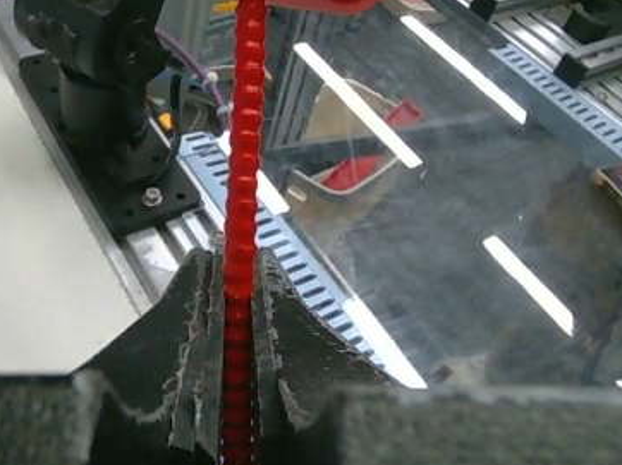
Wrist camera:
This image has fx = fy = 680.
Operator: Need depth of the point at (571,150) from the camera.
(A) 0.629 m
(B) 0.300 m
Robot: (A) 0.629 m
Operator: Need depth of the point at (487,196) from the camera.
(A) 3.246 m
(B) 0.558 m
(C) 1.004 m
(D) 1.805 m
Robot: (B) 0.558 m
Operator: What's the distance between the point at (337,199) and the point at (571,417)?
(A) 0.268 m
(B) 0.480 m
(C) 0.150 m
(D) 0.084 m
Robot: (B) 0.480 m
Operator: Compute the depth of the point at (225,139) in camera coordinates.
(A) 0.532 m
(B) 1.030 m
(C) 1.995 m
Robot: (A) 0.532 m
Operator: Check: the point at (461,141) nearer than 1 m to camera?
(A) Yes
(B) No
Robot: (A) Yes
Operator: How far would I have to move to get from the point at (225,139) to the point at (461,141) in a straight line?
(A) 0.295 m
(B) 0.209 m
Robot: (B) 0.209 m
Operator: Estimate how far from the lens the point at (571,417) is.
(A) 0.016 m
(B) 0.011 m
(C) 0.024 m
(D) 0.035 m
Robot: (D) 0.035 m
